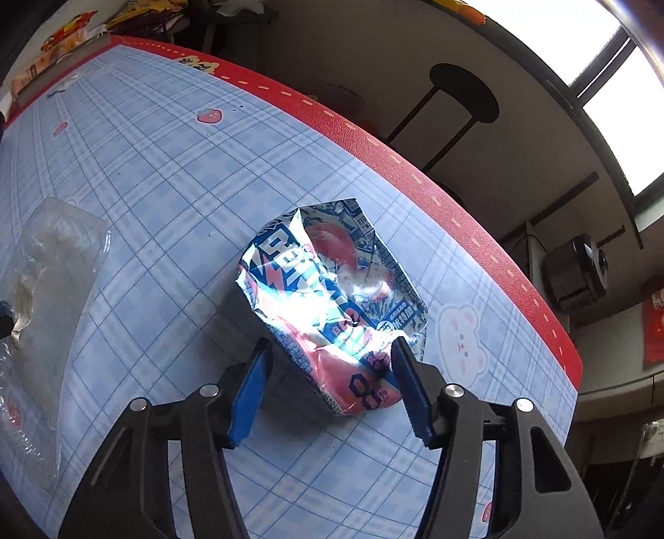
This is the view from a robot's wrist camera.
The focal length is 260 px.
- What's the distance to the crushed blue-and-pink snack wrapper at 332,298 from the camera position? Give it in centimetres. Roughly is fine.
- 13 cm.
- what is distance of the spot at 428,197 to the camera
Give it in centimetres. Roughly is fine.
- 22 cm.
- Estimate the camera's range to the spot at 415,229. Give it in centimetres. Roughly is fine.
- 20 cm.
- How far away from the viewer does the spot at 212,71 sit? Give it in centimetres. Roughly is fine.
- 22 cm.
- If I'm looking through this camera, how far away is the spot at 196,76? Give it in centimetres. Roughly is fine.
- 21 cm.
